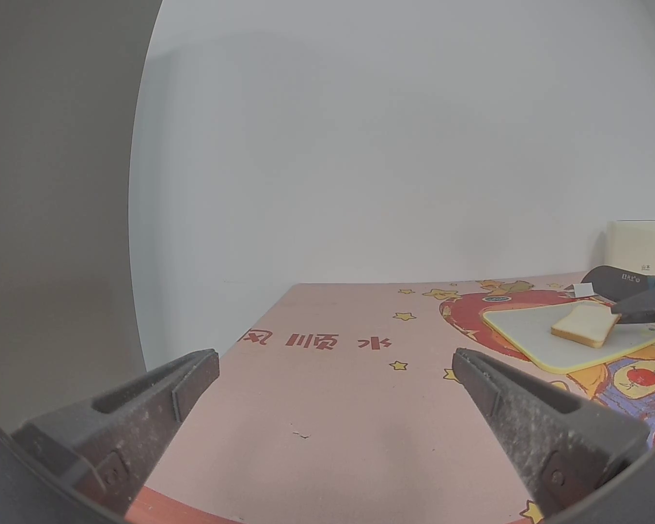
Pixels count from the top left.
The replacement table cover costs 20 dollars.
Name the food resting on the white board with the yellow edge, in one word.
Bread
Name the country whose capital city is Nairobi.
Kenya
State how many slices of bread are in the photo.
There is one slice of bread.
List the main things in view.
bread slice, white board, pink table surface, wall, gripper fingers
Nearer to camera: the cutting board at (539,345), or the surface at (489,434)?
the surface at (489,434)
How long would a straight line from the surface at (506,134) to the cutting board at (539,345) be? No need to be exact.
579 millimetres
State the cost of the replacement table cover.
The replacement table cover costs 20 dollars.
